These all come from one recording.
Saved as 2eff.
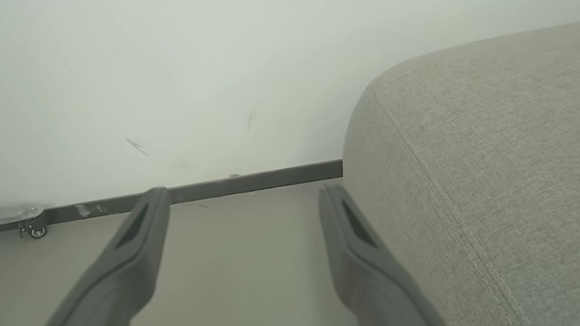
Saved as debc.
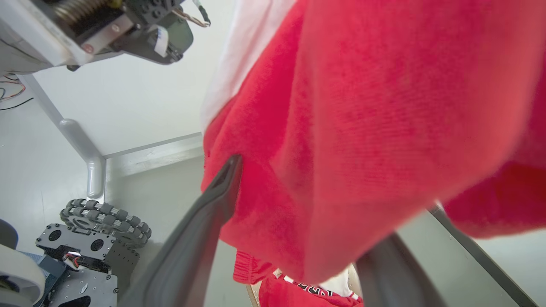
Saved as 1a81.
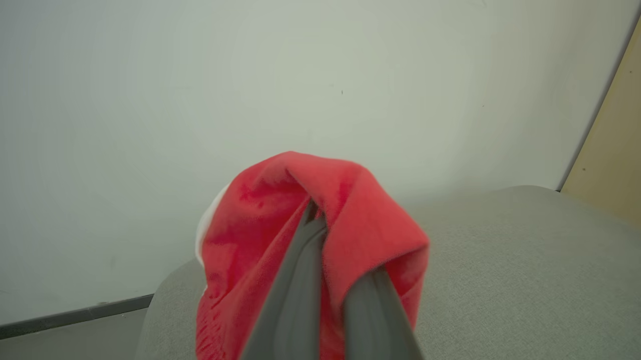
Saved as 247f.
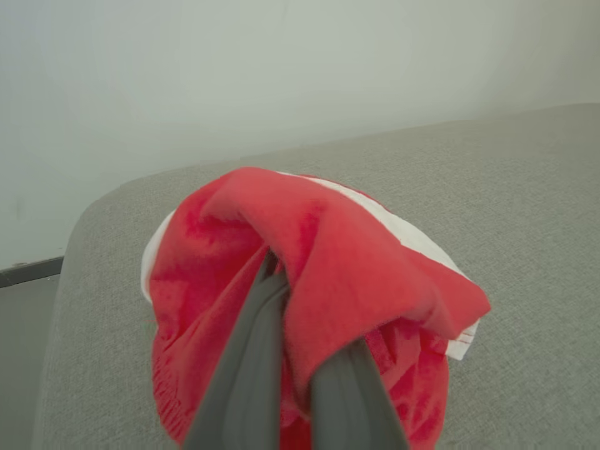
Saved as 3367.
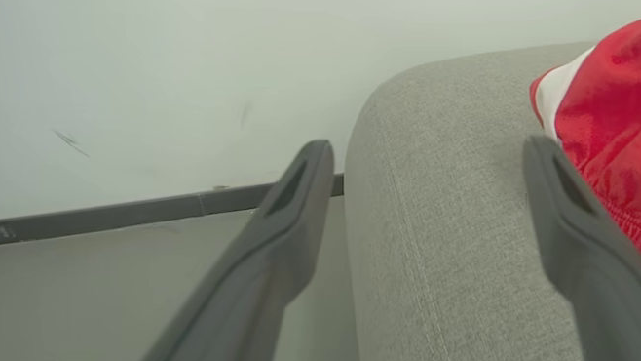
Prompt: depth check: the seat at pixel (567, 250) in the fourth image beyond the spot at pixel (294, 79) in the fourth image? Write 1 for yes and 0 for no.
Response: 0

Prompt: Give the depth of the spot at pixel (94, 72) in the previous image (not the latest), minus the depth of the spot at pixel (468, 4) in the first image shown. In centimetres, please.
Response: -26.5 centimetres

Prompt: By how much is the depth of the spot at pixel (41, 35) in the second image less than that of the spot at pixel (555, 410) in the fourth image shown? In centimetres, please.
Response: 10.0 centimetres

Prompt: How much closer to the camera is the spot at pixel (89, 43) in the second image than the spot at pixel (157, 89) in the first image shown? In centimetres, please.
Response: 68.3 centimetres

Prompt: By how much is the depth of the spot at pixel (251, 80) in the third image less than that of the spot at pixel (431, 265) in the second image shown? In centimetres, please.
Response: 10.2 centimetres

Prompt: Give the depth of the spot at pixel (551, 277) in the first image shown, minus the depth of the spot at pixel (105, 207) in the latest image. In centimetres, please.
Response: -66.7 centimetres

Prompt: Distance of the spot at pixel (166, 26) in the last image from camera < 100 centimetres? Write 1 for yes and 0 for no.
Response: 1

